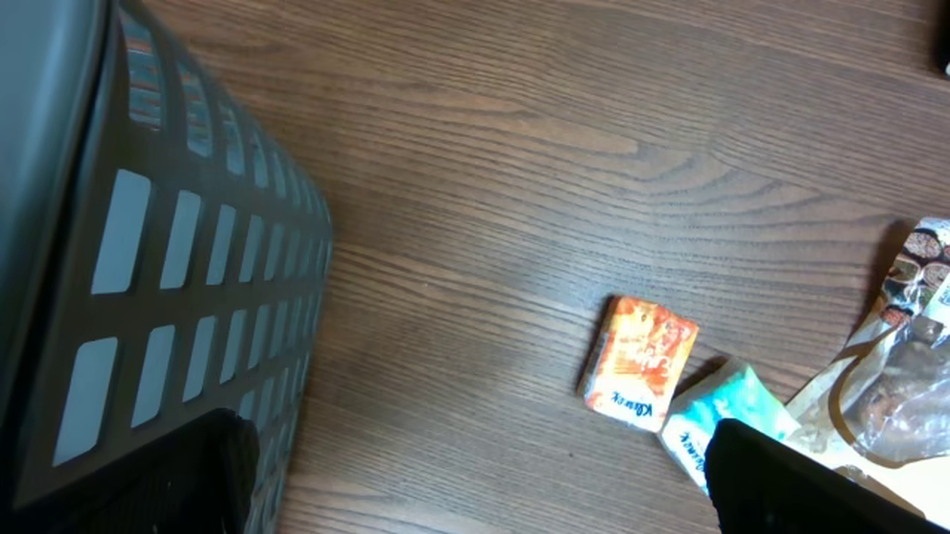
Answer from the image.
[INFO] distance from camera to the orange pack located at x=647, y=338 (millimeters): 306
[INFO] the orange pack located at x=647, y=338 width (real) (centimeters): 5.4
